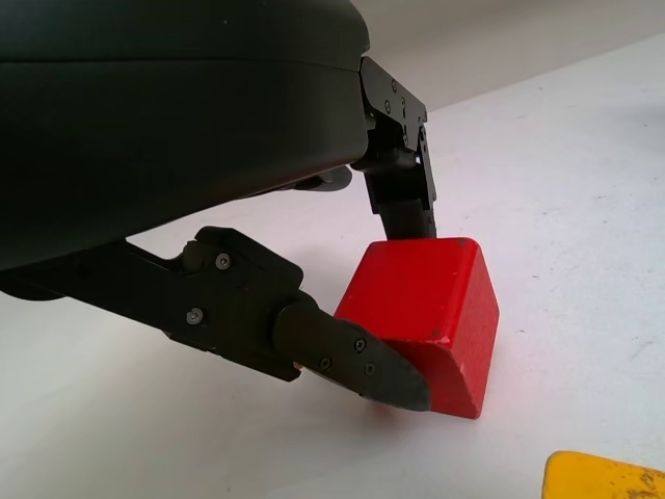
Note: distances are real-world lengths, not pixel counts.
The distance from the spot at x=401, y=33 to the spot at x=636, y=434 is 18.1 in.
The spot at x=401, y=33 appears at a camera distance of 18.7 in.
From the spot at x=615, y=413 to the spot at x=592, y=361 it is 0.9 in.
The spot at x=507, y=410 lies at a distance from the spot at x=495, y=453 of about 0.7 in.
